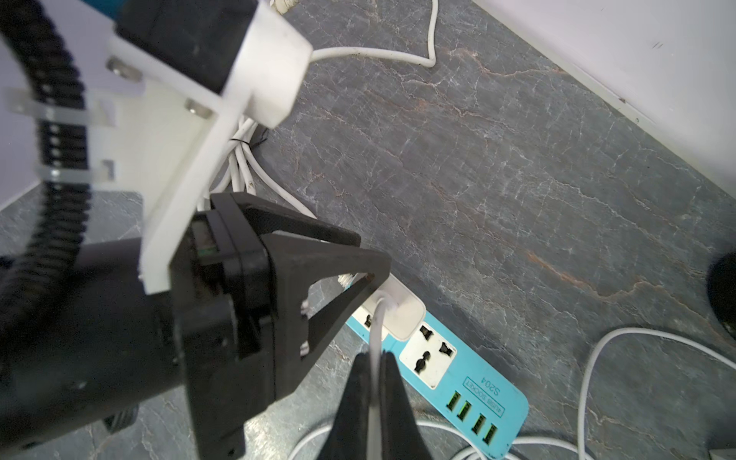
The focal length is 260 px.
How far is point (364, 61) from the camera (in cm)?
30.4
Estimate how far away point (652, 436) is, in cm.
20.1
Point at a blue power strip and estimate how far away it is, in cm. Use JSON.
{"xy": [473, 396], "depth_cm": 18.8}
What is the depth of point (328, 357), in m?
0.223
